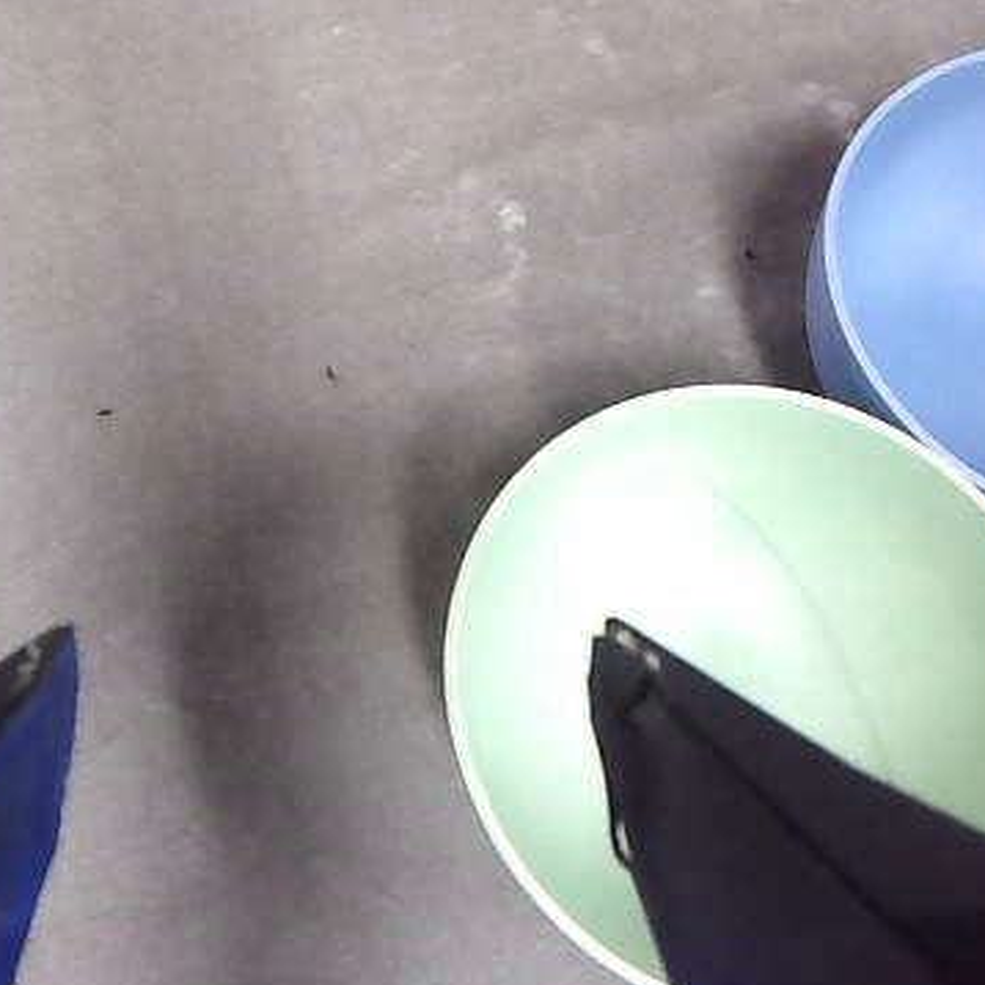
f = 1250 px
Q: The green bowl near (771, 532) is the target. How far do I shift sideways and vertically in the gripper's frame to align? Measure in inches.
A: right 4.8, then down 3.3
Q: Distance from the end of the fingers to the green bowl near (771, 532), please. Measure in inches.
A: 10.0
